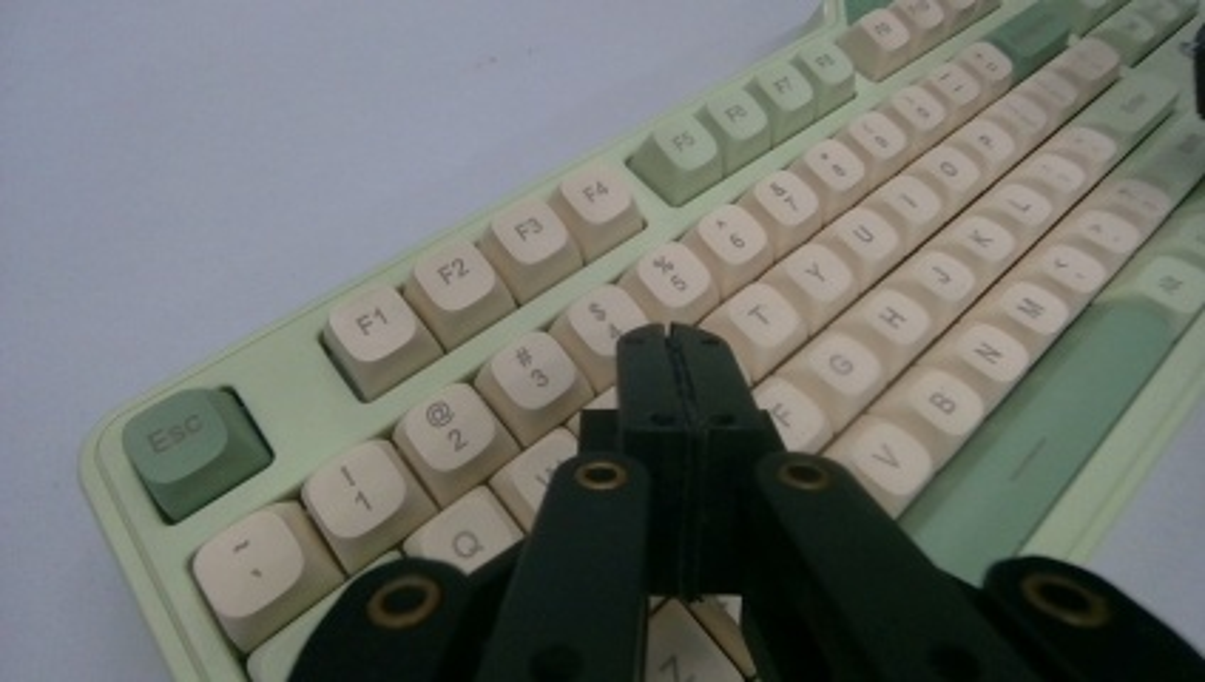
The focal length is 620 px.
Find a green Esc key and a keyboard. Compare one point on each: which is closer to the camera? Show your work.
Green Esc key: at (194, 444), depth ≈ 10.6 cm
Keyboard: at (910, 211), depth ≈ 15.4 cm
Compare the depths: 10.6 < 15.4
Closer to the camera: green Esc key
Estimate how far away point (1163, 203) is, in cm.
16.3
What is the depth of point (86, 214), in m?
0.182
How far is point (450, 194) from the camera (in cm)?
19.3
